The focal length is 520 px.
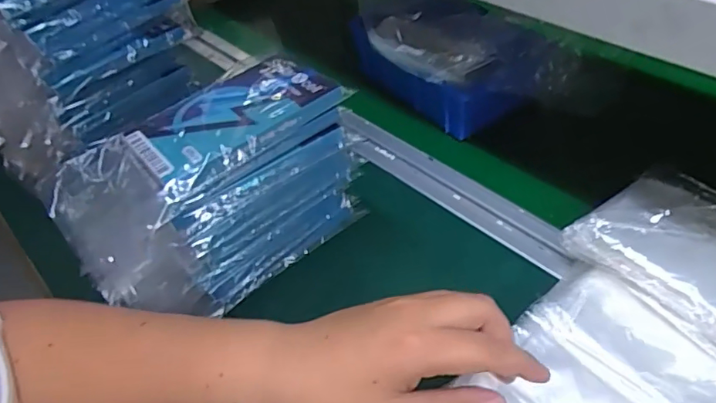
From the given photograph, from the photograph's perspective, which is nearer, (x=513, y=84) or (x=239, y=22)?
(x=513, y=84)

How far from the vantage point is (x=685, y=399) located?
0.315m

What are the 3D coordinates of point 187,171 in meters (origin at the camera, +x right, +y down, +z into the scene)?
(-0.105, -0.018, 0.321)

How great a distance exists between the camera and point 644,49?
30.0 cm

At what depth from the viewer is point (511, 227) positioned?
1.498 feet

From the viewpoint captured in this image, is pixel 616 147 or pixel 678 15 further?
pixel 616 147

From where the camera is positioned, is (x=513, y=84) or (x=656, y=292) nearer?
(x=656, y=292)

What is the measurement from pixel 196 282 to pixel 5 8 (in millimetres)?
281

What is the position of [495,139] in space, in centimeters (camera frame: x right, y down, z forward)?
(14.2, -6.4, 53.7)

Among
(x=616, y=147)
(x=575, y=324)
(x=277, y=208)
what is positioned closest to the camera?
(x=575, y=324)

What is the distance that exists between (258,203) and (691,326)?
0.977ft

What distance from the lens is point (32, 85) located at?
461 mm

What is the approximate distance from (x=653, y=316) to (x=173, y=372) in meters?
0.306

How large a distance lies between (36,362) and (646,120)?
513 millimetres

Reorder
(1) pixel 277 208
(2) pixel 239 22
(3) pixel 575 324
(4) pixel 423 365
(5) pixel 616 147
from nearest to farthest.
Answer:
(4) pixel 423 365, (3) pixel 575 324, (1) pixel 277 208, (5) pixel 616 147, (2) pixel 239 22

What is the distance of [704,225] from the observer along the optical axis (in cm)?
37.3

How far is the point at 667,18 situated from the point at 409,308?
0.687ft

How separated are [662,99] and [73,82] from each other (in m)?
0.530

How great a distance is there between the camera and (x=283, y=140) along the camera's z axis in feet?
1.161

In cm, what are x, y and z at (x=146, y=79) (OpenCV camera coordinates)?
(-22.2, -12.7, 54.8)

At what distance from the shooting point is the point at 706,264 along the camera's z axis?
352 millimetres

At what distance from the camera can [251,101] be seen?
1.197 feet

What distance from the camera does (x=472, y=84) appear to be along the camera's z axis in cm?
48.4
